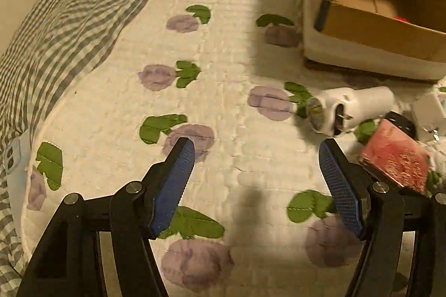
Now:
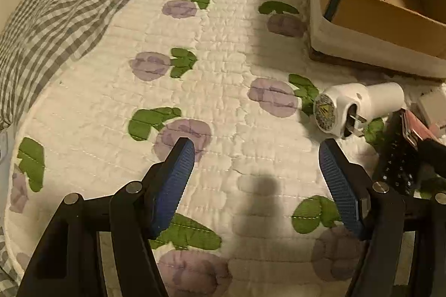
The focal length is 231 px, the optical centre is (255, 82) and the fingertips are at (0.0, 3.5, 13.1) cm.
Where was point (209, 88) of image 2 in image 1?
[211, 96]
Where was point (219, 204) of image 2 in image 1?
[222, 198]
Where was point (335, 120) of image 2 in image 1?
[324, 120]
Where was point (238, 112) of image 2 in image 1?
[238, 117]
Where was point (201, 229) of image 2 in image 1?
[206, 220]
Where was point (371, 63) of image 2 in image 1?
[362, 68]
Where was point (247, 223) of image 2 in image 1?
[247, 214]
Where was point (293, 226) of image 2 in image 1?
[287, 216]
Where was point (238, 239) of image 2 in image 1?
[239, 228]
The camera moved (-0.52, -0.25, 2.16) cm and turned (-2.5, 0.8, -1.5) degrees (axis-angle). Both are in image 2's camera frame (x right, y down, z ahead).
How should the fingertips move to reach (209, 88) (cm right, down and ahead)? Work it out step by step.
In image 1: (211, 96)
Lens distortion: small
With the camera's turn undone = (211, 96) rotated by (2.5, -0.8, 1.5) degrees = (208, 85)
Parallax in y = 85 − 88 = -3 px, too small to triangulate
Estimated depth ≈ 21.1 cm
Right of the camera = (x − centre x) × depth / focal length = (209 − 255) × 21.1 / 231 = -4.2 cm
Down from the camera = (y − centre y) × depth / focal length = (88 − 82) × 21.1 / 231 = 0.5 cm
From the fingertips = (right, down, depth) − fingertips = (-4.2, 0.5, 21.1) − (0.0, 3.5, 13.1) = (-4.2, -3.0, 8.0) cm
Is that point where the fingertips would close? no
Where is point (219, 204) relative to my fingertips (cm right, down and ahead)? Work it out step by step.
In image 1: (222, 198)
Lens distortion: too large to triangulate
Estimated depth ≈ 13.3 cm
Right of the camera ≈ -2.4 cm
Down from the camera ≈ 7.9 cm
From the fingertips = (right, down, depth) − fingertips = (-2.4, 7.9, 13.3) − (0.0, 3.5, 13.1) = (-2.4, 4.4, 0.2) cm
Is that point where the fingertips would close? no
